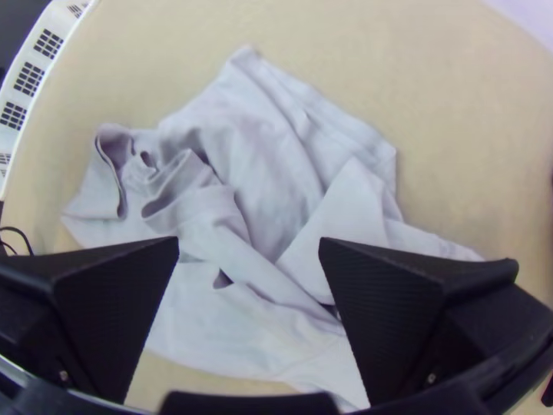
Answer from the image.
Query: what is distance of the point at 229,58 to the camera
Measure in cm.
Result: 25.6 centimetres
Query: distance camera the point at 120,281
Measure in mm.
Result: 65 millimetres
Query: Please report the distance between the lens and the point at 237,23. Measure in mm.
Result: 258 millimetres
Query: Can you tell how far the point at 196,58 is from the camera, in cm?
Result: 26.6 centimetres
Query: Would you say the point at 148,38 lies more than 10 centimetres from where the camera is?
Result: Yes
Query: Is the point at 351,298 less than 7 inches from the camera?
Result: Yes
